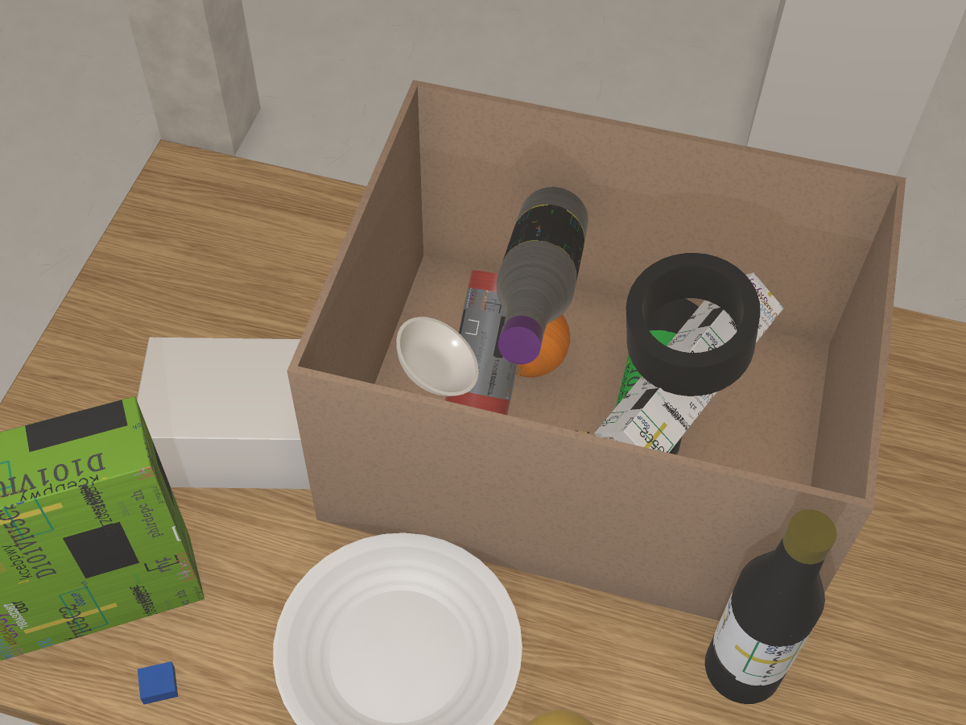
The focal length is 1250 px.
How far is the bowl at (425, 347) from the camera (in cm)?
100.8
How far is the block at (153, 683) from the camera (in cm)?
91.2
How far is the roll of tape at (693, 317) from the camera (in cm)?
97.7
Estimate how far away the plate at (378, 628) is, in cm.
96.3
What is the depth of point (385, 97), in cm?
242.8
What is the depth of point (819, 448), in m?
1.058
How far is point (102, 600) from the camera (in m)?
0.942
